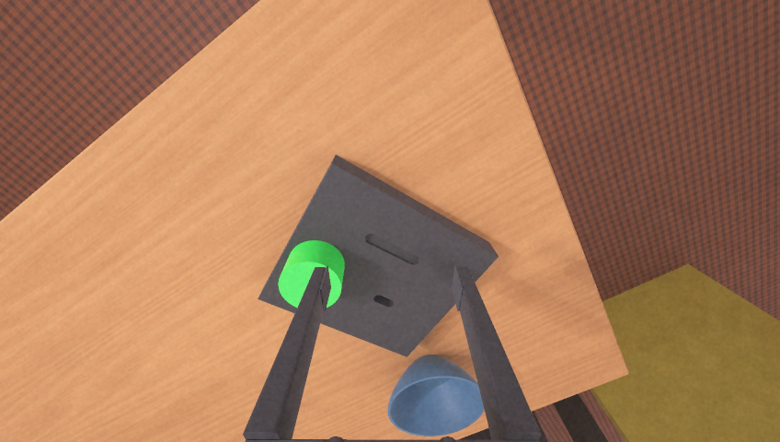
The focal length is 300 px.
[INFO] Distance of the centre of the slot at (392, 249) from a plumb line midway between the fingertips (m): 0.025 m
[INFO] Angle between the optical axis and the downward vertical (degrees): 27°
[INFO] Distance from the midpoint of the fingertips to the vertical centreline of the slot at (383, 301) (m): 0.080 m
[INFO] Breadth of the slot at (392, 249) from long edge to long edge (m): 0.010 m
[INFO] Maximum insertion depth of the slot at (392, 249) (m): 0.004 m
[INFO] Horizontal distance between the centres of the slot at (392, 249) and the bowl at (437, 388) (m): 0.190 m
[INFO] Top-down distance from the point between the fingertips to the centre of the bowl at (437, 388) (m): 0.215 m
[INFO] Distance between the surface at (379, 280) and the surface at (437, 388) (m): 0.192 m
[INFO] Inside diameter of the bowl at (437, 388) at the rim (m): 0.100 m
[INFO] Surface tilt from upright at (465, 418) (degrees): 19°
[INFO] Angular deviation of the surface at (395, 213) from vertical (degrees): 90°
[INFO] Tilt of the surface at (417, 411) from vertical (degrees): 31°
